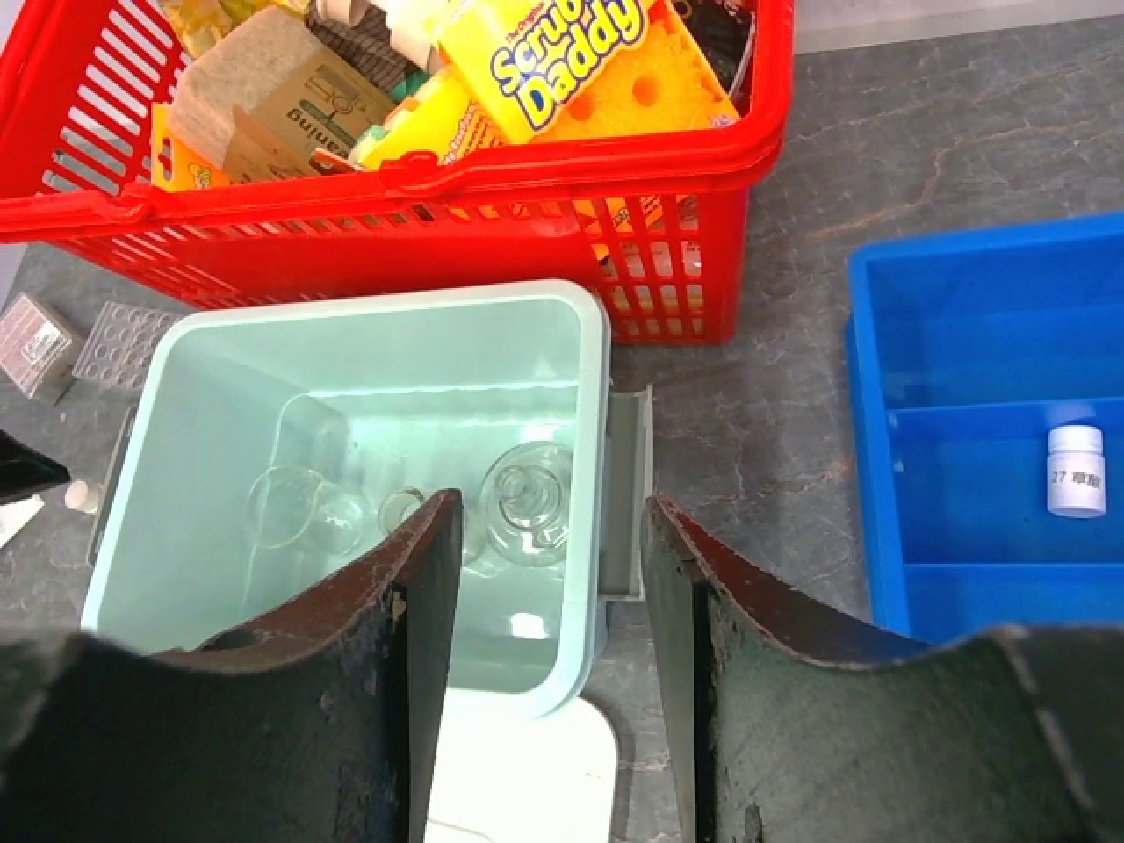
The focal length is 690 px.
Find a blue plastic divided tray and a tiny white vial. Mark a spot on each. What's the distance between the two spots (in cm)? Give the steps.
Blue plastic divided tray: at (986, 334), depth ≈ 41.9 cm
Tiny white vial: at (1075, 466), depth ≈ 36.1 cm
Offset across the image ≈ 7.8 cm
Depth offset = 41.9 - 36.1 = 5.8 cm
Straight-line distance = sqrt(offset across the image^2 + depth offset^2) = sqrt(7.8^2 + 5.8^2) = 9.7 cm
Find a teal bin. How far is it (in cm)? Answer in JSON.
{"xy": [383, 394], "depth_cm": 49.5}
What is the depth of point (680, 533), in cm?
11.6
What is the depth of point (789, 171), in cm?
50.1
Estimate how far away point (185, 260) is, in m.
0.415
